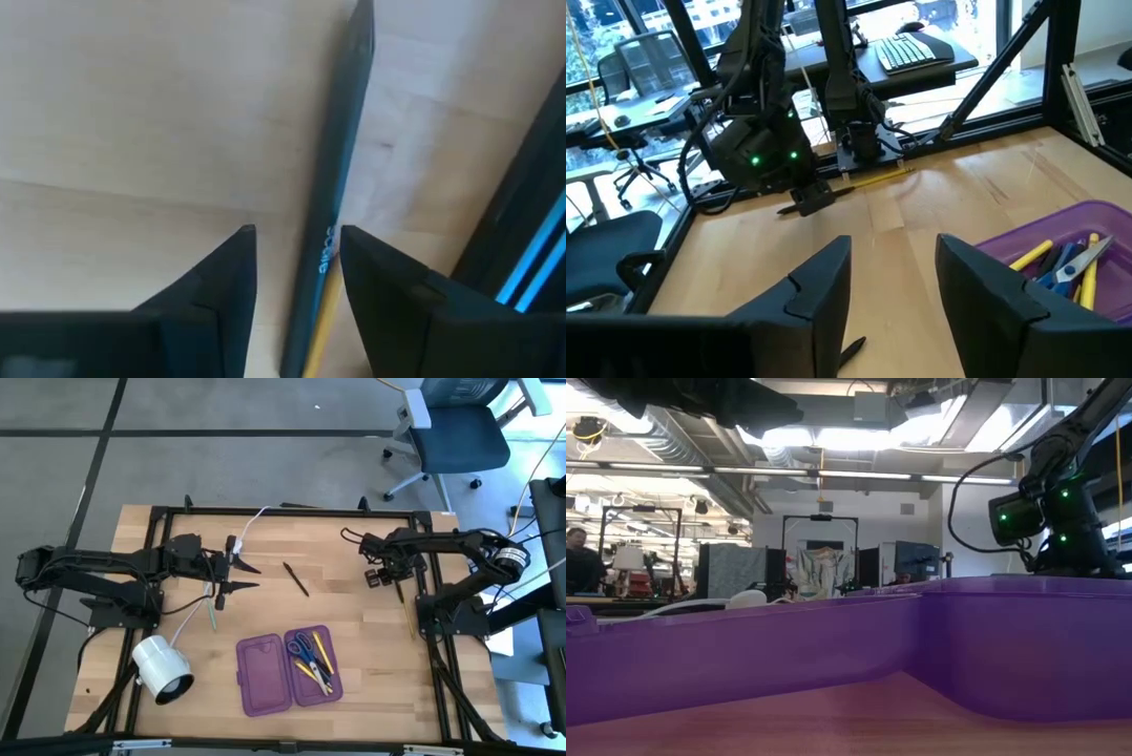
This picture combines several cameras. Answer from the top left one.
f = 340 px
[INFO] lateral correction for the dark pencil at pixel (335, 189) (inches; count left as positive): -0.5
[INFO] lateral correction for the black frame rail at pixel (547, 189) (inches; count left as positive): -3.5
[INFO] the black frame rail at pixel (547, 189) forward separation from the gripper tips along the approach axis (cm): 1.5
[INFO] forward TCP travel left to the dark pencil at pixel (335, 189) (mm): 8
